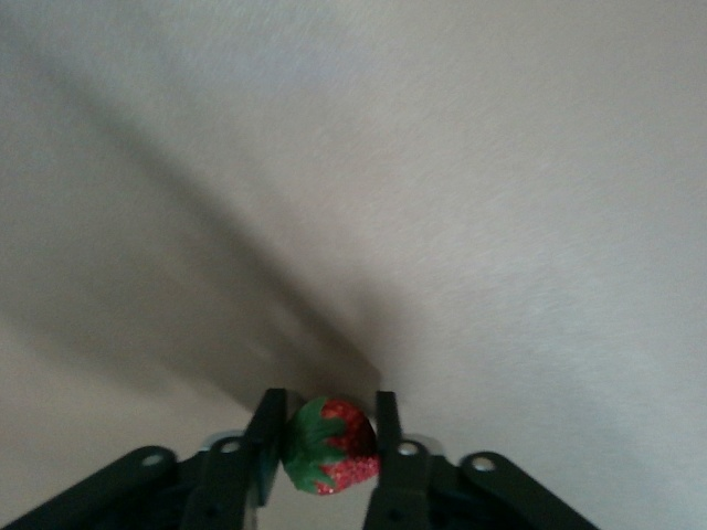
Compute the depth of the strawberry located at (328,446) in camera coordinates. (in cm) Leave out the unit.

13.2

2 cm of clearance, enough for the strawberry located at (328,446)?

No.

